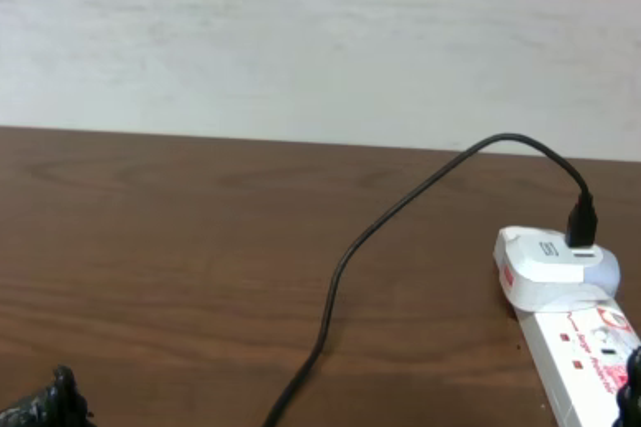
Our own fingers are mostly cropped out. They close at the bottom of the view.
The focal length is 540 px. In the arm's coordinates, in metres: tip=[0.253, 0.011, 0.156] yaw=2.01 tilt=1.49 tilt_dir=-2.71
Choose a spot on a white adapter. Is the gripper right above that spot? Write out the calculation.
White adapter: pixel (557, 279)
Going straight down, the gripper lands: below the picture
Error right in the picture ~ 0.137 m
Error up in the picture ~ 0.209 m
Picture right, in the arm's axes = (cos(yaw), sin(yaw)) = (cos(2.01), sin(2.01)) = (-0.425, 0.905)
Picture up, in the arm's axes = (-sin(yaw), cos(yaw)) = (-0.905, -0.425)
Move = error right * picture right + error up * picture up = 0.137 * (-0.425, 0.905) + 0.209 * (-0.905, -0.425) = (-0.247, 0.035) m
Target = tip + move = (0.253, 0.011) + (-0.247, 0.035) = (0.006, 0.046) m
Distance to move = sqrt((-0.247)**2 + 0.035**2) = 0.249 m
Lined up (within 0.02 m)? 0.249 >= 0.02, so no
